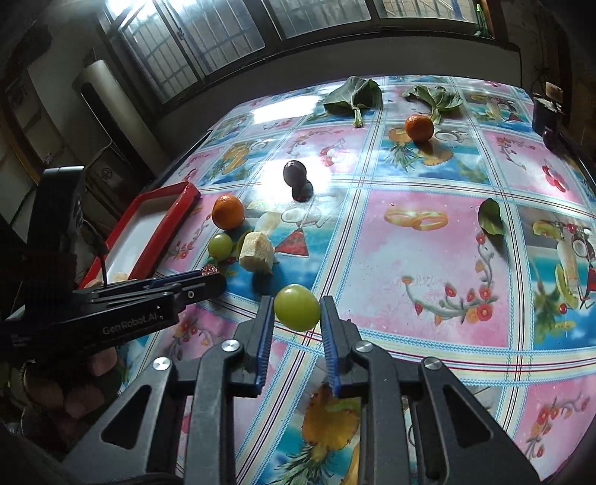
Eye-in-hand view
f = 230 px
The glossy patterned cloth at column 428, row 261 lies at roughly 14.1cm from the camera.
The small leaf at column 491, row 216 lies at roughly 13.2cm from the camera.
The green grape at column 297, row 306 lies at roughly 11.1cm from the camera.
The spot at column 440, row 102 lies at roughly 25.3cm from the camera.
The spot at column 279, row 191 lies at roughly 24.9cm from the camera.
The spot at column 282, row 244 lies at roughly 20.0cm from the camera.
